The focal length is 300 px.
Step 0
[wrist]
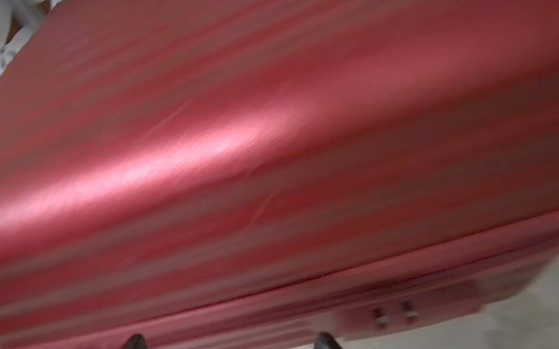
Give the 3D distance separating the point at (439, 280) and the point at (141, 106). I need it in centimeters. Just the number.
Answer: 17.9
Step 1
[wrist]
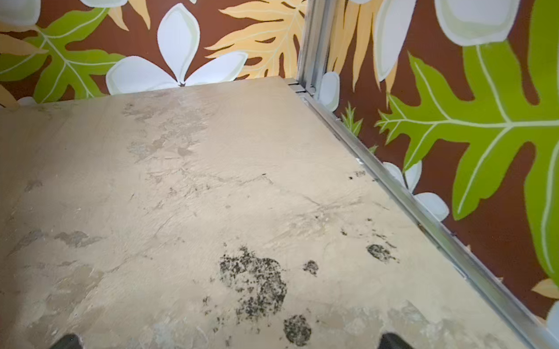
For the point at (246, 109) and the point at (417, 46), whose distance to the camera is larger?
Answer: point at (246, 109)
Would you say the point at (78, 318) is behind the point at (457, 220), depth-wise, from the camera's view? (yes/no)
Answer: No
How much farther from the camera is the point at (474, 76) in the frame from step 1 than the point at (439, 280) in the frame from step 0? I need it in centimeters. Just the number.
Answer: 12.4
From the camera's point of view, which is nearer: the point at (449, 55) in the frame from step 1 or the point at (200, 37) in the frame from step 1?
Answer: point at (449, 55) in the frame from step 1
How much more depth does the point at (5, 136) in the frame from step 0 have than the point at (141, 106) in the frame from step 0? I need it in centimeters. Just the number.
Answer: 2.5
